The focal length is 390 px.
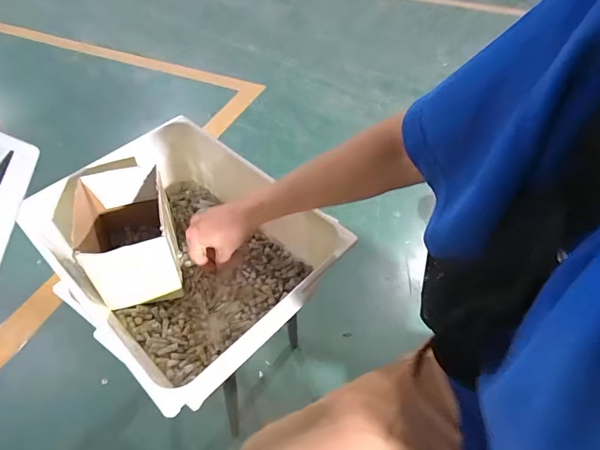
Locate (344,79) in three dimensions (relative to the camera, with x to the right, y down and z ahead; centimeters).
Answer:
(22.7, -75.3, 203.8)

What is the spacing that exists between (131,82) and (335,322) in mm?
1531

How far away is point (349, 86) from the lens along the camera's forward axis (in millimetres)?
1977

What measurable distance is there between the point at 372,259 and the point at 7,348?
1111 mm

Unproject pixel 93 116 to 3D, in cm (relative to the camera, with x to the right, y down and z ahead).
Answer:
(-98.6, -51.8, 177.8)

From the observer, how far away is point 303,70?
2.101 m

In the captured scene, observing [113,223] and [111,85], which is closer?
[113,223]

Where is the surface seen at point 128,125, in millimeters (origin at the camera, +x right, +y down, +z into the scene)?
(-837, -483, 1830)

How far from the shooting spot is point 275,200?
0.456 m

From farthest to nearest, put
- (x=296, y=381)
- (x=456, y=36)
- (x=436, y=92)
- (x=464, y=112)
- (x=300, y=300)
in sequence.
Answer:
(x=456, y=36) → (x=296, y=381) → (x=300, y=300) → (x=436, y=92) → (x=464, y=112)

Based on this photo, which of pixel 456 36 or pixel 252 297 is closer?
pixel 252 297

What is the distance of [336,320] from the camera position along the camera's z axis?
3.737 feet

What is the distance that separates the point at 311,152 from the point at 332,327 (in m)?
0.784

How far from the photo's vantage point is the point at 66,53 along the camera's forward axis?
7.302 feet

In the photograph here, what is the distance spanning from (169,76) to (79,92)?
0.453 m

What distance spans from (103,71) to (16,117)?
2.029ft

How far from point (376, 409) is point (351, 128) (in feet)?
4.912

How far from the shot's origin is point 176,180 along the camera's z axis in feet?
2.147

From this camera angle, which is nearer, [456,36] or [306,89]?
[306,89]

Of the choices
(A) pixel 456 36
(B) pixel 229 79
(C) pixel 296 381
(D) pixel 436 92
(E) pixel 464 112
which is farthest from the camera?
(A) pixel 456 36

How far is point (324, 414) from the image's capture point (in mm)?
401

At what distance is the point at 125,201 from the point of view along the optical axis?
52.5cm

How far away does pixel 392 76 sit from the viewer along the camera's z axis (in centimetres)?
205.3
